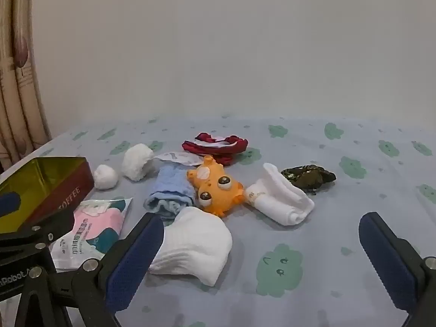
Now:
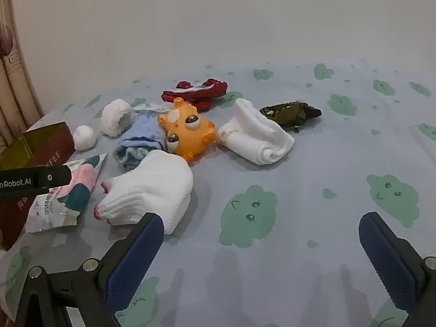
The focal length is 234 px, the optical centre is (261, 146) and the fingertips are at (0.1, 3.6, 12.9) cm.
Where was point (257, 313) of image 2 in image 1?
out of view
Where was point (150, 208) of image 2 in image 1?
[196, 264]
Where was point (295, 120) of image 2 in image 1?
[314, 184]
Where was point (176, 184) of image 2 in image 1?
[220, 244]
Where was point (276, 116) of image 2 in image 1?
[297, 180]
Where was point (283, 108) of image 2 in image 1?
[303, 172]
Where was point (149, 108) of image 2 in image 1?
[176, 159]
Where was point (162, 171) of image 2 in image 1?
[204, 230]
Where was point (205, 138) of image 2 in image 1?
[235, 198]
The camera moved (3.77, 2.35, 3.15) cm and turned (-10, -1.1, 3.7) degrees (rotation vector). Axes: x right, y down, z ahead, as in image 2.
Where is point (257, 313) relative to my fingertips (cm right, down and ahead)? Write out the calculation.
Same point in image 1: out of view, so can't triangulate
Estimated depth ≈ 11.7 cm
Right of the camera ≈ -0.3 cm
Down from the camera ≈ 10.3 cm
Offset = (right, down, depth) − fingertips = (-0.3, 10.3, 11.7) − (0.1, 3.6, 12.9) = (-0.4, 6.7, -1.2) cm
Between the fingers? no
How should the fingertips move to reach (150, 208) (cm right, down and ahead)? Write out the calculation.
Same point in image 1: (196, 264)
Lens distortion: too large to triangulate
Estimated depth ≈ 15.7 cm
Right of the camera ≈ -8.4 cm
Down from the camera ≈ 4.6 cm
Offset = (right, down, depth) − fingertips = (-8.4, 4.6, 15.7) − (0.1, 3.6, 12.9) = (-8.5, 1.0, 2.8) cm
Between the fingers? no
